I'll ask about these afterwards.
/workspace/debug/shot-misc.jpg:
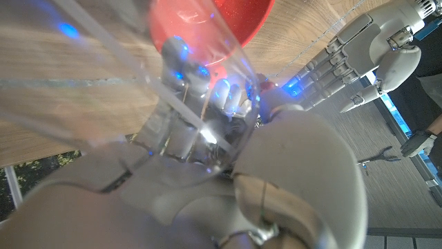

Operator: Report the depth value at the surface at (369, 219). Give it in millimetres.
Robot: It's about 1626 mm away.
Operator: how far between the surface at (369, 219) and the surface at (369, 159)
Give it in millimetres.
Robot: I'd say 614 mm.
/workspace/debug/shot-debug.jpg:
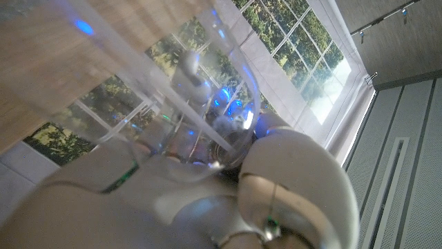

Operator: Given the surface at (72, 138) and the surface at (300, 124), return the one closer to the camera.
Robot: The surface at (72, 138) is in front.
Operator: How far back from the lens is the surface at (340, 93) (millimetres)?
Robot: Roughly 800 mm from the viewpoint.
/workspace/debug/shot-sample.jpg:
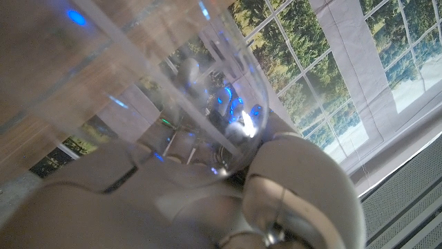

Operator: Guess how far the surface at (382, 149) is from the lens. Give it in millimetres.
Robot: Around 663 mm.
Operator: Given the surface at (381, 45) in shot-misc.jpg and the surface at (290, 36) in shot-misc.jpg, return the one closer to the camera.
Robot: It's the surface at (381, 45) in shot-misc.jpg.
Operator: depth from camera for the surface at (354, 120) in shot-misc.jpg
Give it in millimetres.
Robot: Approximately 1568 mm.
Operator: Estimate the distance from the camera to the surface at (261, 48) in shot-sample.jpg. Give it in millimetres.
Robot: Maybe 484 mm.
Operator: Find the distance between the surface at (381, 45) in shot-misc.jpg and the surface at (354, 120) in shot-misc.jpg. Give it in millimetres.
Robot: Around 1663 mm, point to point.
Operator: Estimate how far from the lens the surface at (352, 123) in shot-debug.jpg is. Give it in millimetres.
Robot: The surface at (352, 123) in shot-debug.jpg sits about 800 mm away.
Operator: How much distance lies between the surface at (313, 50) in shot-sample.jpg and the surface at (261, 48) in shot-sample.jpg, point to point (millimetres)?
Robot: I'd say 183 mm.
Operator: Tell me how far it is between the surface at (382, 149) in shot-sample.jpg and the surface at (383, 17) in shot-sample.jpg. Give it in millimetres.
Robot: ~472 mm
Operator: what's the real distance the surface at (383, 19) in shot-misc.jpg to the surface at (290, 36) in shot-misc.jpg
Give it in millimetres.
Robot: The distance is about 188 mm.
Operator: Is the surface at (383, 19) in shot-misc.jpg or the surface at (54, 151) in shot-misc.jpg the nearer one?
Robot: The surface at (383, 19) in shot-misc.jpg sits closer.
